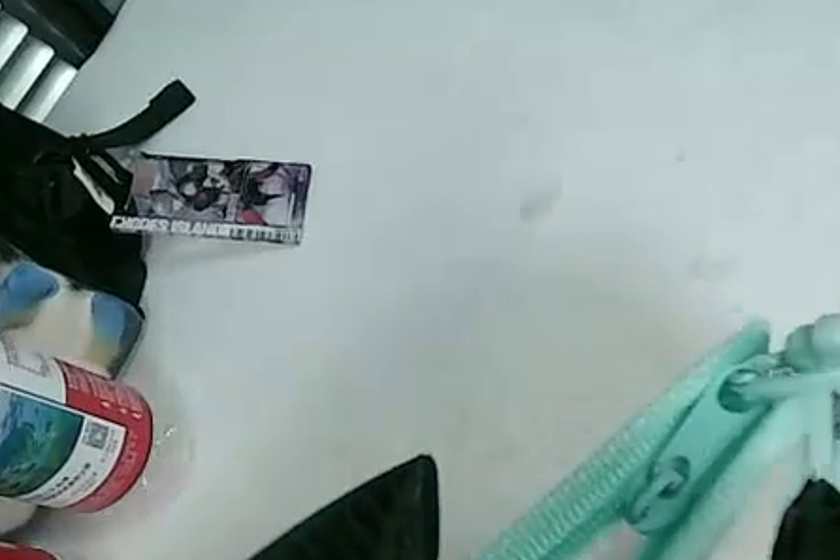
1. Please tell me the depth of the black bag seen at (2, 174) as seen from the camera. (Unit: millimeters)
436 millimeters.
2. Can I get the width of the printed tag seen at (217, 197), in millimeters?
48 millimeters.
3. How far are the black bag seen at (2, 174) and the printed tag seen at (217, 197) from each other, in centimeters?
10.6 centimeters.
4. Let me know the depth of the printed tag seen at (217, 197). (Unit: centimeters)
48.6 centimeters.
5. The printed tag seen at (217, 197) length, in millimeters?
104 millimeters.
